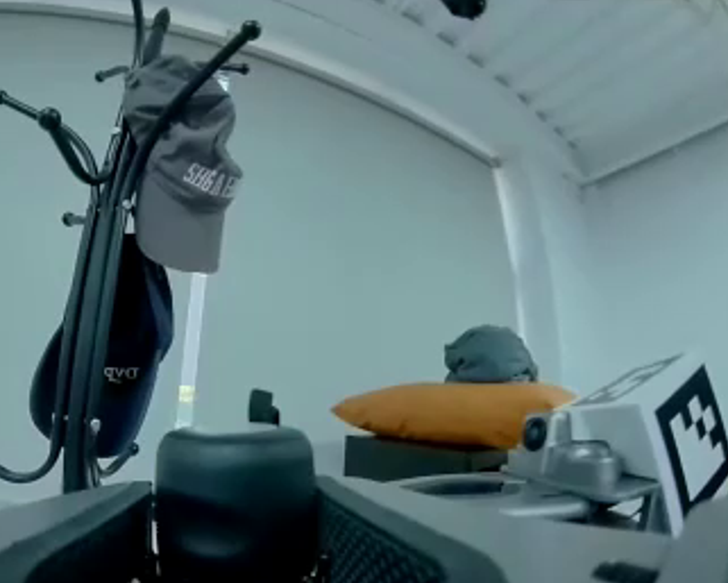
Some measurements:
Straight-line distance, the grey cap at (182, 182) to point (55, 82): 112.1 centimeters.
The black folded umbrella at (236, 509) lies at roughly 7.9 centimeters from the camera.
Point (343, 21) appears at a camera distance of 142.0 centimeters.
